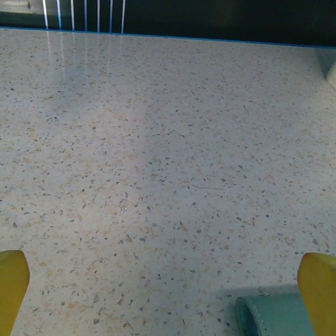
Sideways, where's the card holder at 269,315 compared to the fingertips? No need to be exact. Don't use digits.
right by six centimetres
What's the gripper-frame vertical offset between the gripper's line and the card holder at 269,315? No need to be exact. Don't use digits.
down by six centimetres
